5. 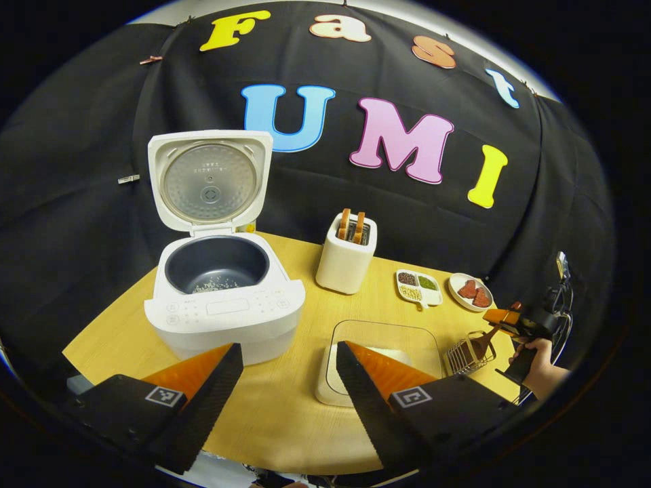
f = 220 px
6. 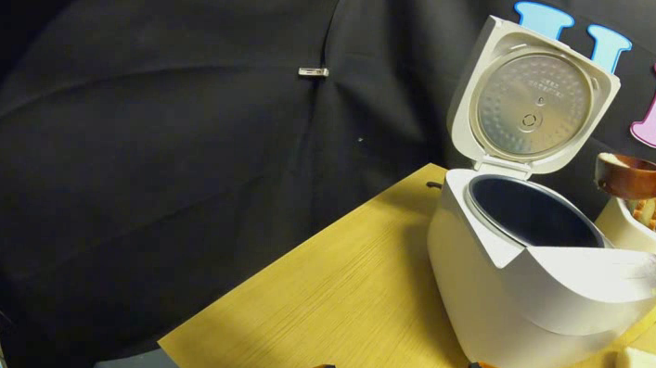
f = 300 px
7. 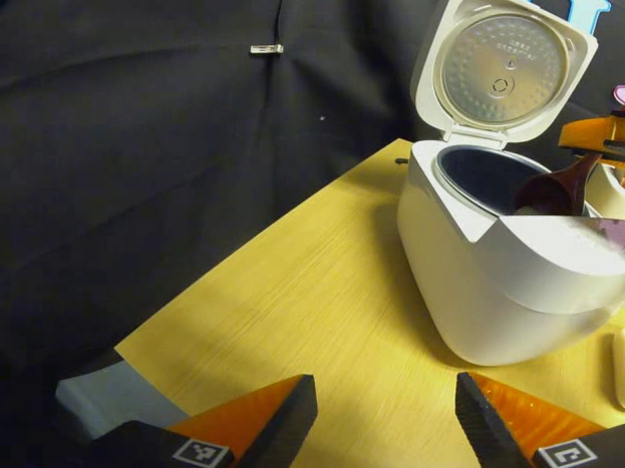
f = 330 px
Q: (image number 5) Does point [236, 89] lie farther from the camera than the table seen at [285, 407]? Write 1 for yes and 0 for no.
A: 1
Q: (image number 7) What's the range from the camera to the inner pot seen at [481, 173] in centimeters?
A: 40.8 cm from the camera.
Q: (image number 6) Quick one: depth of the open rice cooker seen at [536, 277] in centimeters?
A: Looks like 16.4 cm.
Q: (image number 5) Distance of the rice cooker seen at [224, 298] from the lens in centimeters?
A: I'd say 24.4 cm.
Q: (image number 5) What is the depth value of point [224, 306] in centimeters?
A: Roughly 23.5 cm.
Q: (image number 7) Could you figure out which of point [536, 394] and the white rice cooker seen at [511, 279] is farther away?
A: It's point [536, 394].
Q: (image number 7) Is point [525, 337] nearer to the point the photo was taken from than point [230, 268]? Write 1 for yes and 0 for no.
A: 1
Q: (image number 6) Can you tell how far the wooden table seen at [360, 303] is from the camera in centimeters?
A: About 33.7 cm.
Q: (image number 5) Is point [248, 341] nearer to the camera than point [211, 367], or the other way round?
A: Should be point [211, 367].
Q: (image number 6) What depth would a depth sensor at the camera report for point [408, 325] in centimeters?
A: 30.6 cm from the camera.
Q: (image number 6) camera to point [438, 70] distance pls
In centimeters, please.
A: It's about 73.4 cm away.
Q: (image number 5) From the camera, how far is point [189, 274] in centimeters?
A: Roughly 40.8 cm.
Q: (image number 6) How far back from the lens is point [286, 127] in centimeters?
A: I'd say 84.4 cm.
